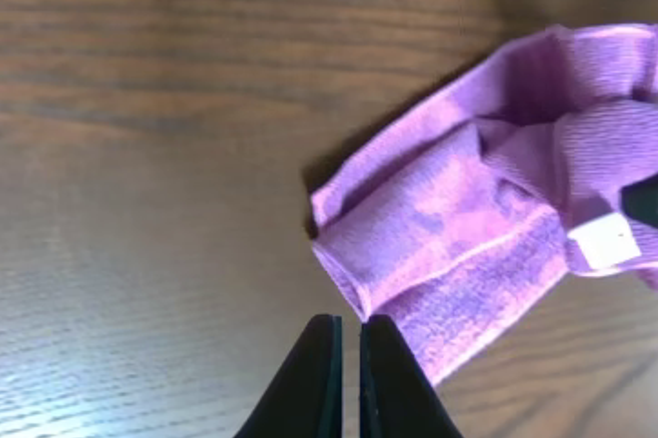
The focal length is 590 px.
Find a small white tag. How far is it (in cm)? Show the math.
Pixel: (606, 242)
Endpoints: (583, 252), (631, 231)
Size in pixels = √((631 − 583)² + (252 − 231)²) = 52 px
Physical size ≈ 2.2 cm
Distance = focal length × physical size ÷ size in pixels = 590 × 2.2 ÷ 52 = 25.0 cm
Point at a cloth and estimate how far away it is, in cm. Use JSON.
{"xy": [500, 166], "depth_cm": 29.1}
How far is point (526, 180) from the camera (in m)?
0.284
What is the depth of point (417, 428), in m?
0.060
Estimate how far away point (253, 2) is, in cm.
30.4
